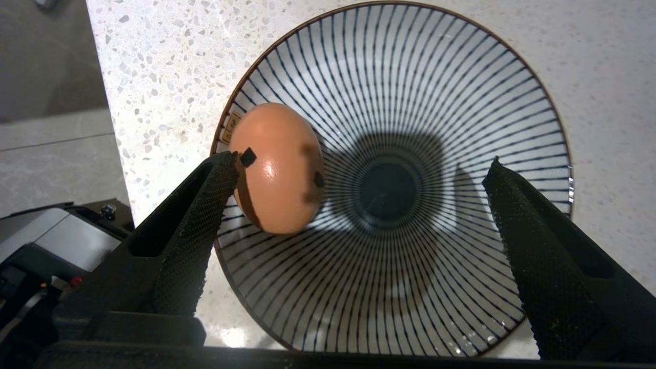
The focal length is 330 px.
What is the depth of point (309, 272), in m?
0.174
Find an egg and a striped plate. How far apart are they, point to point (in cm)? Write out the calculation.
Egg: at (277, 166), depth ≈ 13.1 cm
Striped plate: at (389, 61), depth ≈ 16.5 cm
Difference in the image plane ≈ 7.5 cm
Depth difference = 16.5 - 13.1 = 3.4 cm
Distance = √(difference in the image plane² + depth difference²) = √(7.5² + 3.4²) = 8.2 cm
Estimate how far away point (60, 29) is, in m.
0.923
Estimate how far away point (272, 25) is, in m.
0.177
